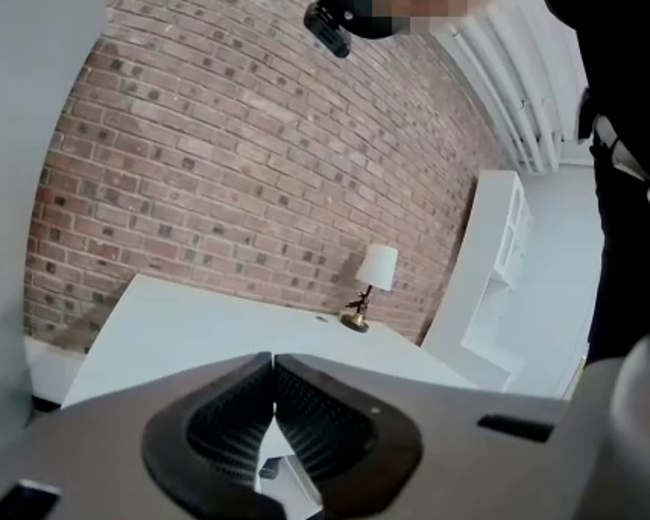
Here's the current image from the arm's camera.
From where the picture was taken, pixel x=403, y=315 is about 147.6 centimetres away.
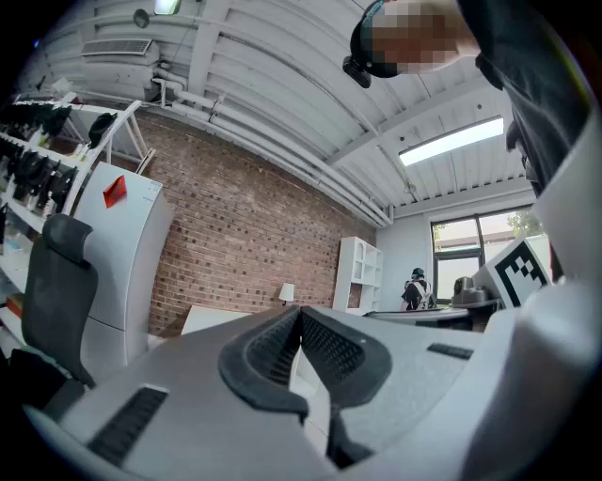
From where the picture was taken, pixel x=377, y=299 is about 231.0 centimetres away.
